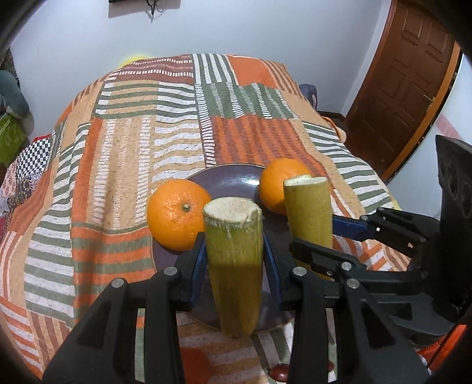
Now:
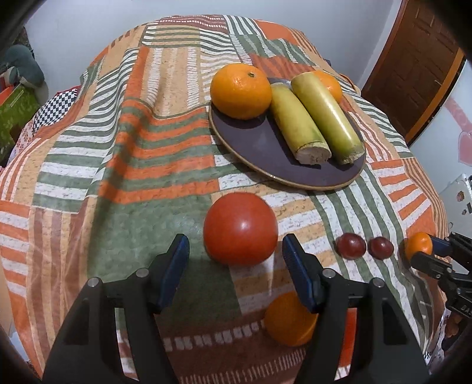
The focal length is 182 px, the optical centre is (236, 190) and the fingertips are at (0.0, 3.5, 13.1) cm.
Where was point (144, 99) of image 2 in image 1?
[90, 221]
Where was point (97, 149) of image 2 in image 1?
[63, 266]
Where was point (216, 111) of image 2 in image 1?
[156, 241]
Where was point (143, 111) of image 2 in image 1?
[91, 238]
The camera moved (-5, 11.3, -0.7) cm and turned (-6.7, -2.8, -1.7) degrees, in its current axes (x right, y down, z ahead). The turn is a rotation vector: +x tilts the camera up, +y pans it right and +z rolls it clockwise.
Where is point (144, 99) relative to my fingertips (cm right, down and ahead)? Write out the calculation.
Match in image 1: (90, 221)
Lens distortion: too large to triangulate
Estimated depth ≈ 16.7 cm
Right of the camera ≈ -10.4 cm
Down from the camera ≈ -10.2 cm
From the fingertips = (right, down, depth) − fingertips = (-10.4, -10.2, 16.7) − (0.0, 3.5, 13.1) = (-10.4, -13.7, 3.6) cm
Would closing now pinch that exact spot? no
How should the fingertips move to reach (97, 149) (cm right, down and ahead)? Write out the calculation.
Match in image 1: (63, 266)
Lens distortion: too large to triangulate
Estimated depth ≈ 15.2 cm
Right of the camera ≈ -15.2 cm
Down from the camera ≈ -4.5 cm
From the fingertips = (right, down, depth) − fingertips = (-15.2, -4.5, 15.2) − (0.0, 3.5, 13.1) = (-15.2, -8.0, 2.1) cm
Would closing now pinch that exact spot? no
